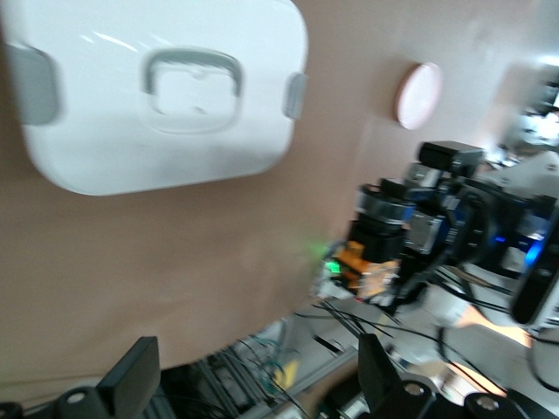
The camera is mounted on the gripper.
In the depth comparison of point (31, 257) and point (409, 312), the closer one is point (409, 312).
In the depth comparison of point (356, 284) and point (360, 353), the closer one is point (360, 353).
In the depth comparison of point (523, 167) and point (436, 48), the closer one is point (523, 167).
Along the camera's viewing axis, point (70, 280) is 0.58 metres out.
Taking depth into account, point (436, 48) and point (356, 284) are 0.98 metres apart.
